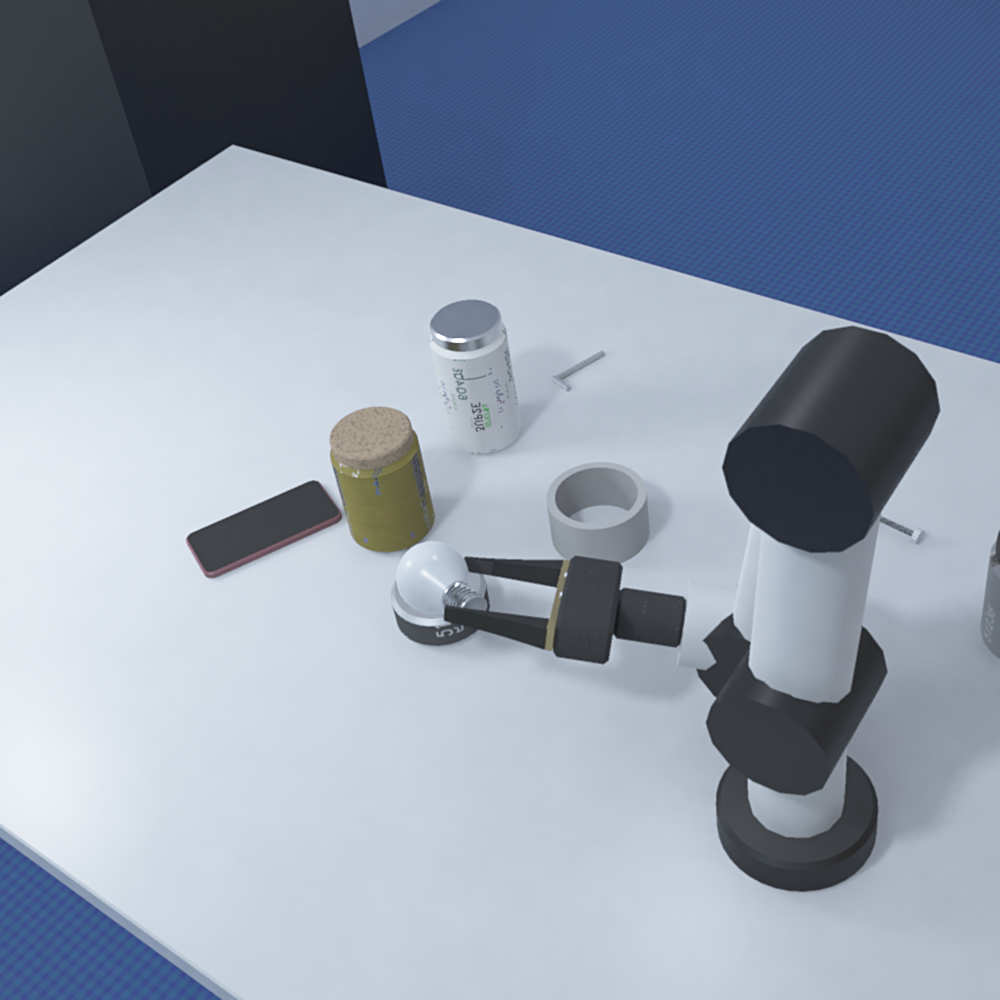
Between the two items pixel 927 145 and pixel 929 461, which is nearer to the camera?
pixel 929 461

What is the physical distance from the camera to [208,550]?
4.543 feet

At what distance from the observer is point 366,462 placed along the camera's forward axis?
128.4 centimetres

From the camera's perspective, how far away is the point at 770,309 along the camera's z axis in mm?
1570

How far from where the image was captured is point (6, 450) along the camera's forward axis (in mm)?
1561

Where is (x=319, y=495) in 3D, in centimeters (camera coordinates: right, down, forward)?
(-17.8, -0.4, 142.4)

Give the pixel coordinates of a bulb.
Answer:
(436, 579)

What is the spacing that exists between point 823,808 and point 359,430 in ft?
1.777

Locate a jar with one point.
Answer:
[475,376]

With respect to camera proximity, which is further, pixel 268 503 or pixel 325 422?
pixel 325 422

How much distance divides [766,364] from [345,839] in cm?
68.0

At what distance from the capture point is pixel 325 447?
4.897 feet

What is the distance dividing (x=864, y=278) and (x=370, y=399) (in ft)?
5.685

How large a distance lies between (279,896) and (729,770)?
0.353 m

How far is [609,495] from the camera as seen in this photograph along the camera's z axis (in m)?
1.361

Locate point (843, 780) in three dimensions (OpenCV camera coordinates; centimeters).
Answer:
(24.3, 19.8, 102.1)

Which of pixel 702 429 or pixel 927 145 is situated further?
pixel 927 145

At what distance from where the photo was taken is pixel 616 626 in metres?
1.108

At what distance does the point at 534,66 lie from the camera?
12.855 ft
